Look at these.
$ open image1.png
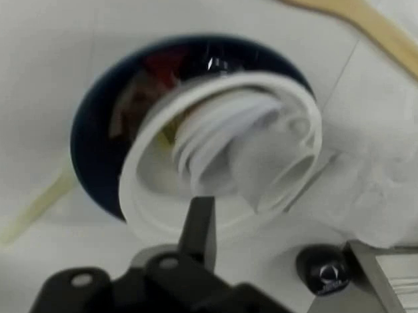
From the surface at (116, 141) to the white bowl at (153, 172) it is 0.036 m.
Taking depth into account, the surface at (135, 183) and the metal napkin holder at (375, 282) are 0.307 m apart.
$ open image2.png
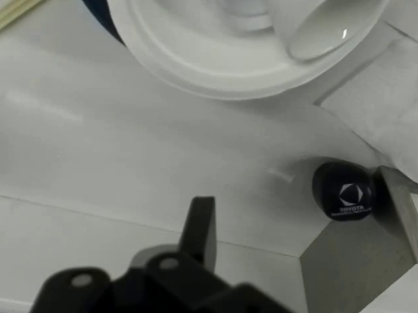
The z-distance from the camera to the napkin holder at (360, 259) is 0.446 m.
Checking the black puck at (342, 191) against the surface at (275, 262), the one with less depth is the black puck at (342, 191).
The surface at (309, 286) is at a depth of 0.523 m.
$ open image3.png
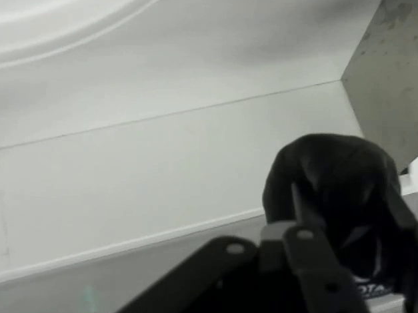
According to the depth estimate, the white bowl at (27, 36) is 0.158 m from the camera.
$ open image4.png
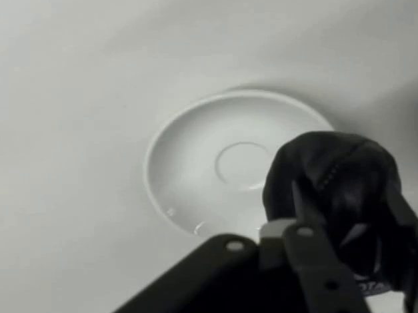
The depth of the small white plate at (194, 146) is 0.290 m.
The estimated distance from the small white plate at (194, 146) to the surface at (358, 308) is 0.207 m.
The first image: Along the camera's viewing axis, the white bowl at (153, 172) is 0.360 m out.
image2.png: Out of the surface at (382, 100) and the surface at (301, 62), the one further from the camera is the surface at (382, 100).
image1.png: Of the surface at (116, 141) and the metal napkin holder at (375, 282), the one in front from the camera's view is the surface at (116, 141).
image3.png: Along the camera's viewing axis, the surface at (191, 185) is 0.420 m out.
